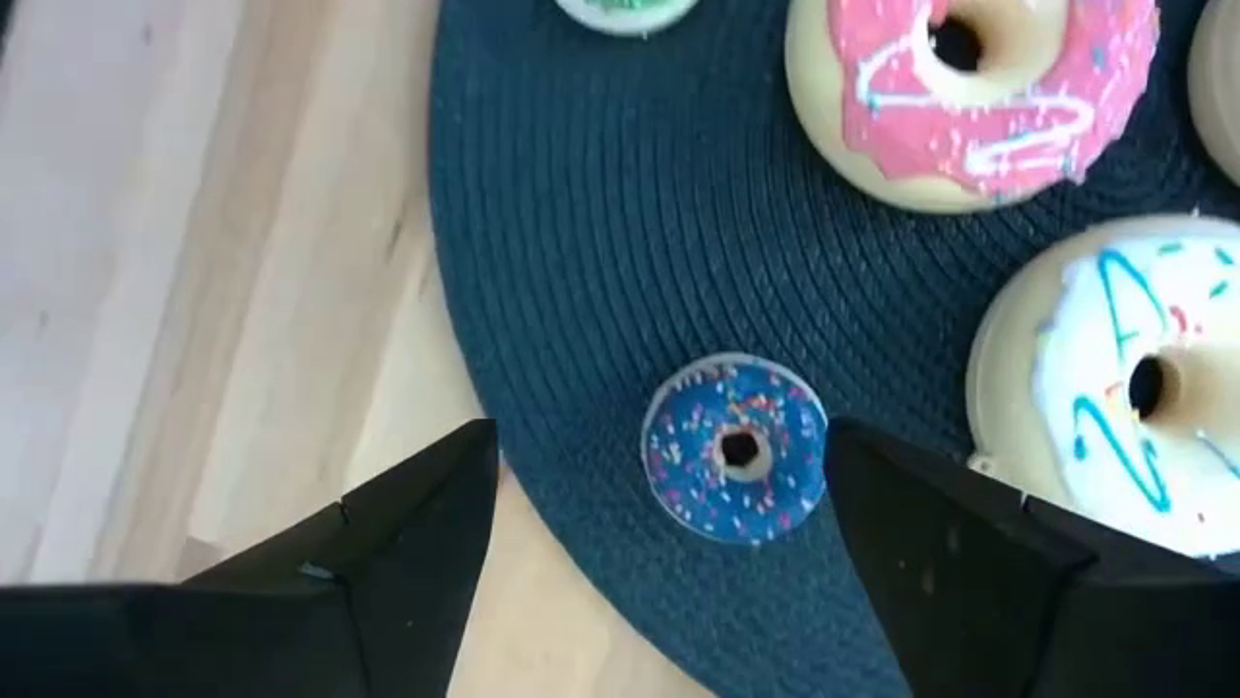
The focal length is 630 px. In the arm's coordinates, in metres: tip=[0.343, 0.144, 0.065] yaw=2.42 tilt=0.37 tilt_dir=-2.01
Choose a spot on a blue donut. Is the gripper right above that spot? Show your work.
Blue donut: pixel (735, 446)
Where the gripper would land: (679, 418)
Error right in the picture ≈ 0.015 m
Error up in the picture ≈ -0.008 m
Picture right, in the arm's axes = (cos(yaw), sin(yaw)) = (cos(2.42), sin(2.42)) = (-0.751, 0.661)
Picture up, in the arm's axes = (-sin(yaw), cos(yaw)) = (-0.661, -0.751)
Move = error right * picture right + error up * picture up = 0.015 * (-0.751, 0.661) + (-0.008) * (-0.661, -0.751) = (-0.006, 0.016) m
New position = tip + move = (0.343, 0.144) + (-0.006, 0.016) = (0.337, 0.160) m
Length of the move = sqrt((-0.006)^2 + 0.016^2) = 0.017 m
Lined up (within 0.02 m)? 0.017 < 0.02, so yes
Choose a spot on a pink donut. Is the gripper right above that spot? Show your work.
Pink donut: pixel (969, 88)
Where the gripper would land: (679, 418)
Error right in the picture ≈ 0.068 m
Error up in the picture ≈ 0.080 m
Picture right, in the arm's axes = (cos(yaw), sin(yaw)) = (cos(2.42), sin(2.42)) = (-0.751, 0.661)
Picture up, in the arm's axes = (-sin(yaw), cos(yaw)) = (-0.661, -0.751)
Move = error right * picture right + error up * picture up = 0.068 * (-0.751, 0.661) + 0.080 * (-0.661, -0.751) = (-0.104, -0.015) m
New position = tip + move = (0.343, 0.144) + (-0.104, -0.015) = (0.239, 0.129) m
Length of the move = sqrt((-0.104)^2 + (-0.015)^2) = 0.105 m
Lined up (within 0.02 m)? 0.105 >= 0.02, so no
